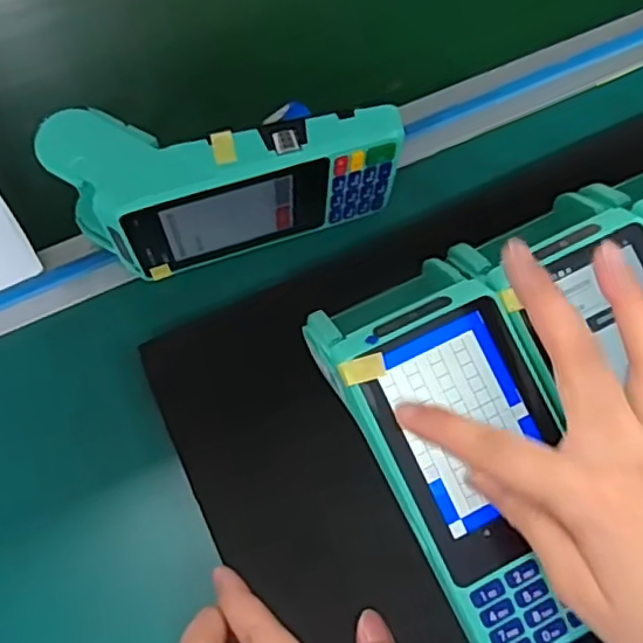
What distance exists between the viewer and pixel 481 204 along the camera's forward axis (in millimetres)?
386

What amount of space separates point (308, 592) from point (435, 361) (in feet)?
0.380

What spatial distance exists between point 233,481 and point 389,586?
8.4 cm

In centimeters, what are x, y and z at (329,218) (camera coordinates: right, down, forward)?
(0.4, -5.7, 36.6)

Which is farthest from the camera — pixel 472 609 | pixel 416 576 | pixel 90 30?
pixel 90 30

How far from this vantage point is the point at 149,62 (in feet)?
2.816

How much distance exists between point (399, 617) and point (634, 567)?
0.365ft

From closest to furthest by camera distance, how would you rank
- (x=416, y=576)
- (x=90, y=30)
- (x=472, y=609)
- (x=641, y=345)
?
(x=641, y=345), (x=472, y=609), (x=416, y=576), (x=90, y=30)

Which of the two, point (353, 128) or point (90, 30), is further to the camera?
point (90, 30)

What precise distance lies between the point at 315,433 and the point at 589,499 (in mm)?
127

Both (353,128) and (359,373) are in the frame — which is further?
(353,128)

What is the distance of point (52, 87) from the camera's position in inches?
31.89

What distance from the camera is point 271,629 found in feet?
0.857

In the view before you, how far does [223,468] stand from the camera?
0.306m

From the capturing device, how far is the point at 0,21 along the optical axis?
29.56 inches

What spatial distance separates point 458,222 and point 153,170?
169 millimetres

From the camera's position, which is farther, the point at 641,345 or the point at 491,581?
the point at 491,581

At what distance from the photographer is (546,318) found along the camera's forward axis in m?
0.245

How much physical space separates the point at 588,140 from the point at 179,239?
260mm

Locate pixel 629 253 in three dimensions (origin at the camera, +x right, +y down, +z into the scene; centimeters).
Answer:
(13.6, -3.0, 29.3)

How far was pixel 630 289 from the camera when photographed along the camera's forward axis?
0.789ft

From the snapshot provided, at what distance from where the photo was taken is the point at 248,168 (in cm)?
30.3

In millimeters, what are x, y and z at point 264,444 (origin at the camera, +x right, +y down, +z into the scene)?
(-26, 57, 306)
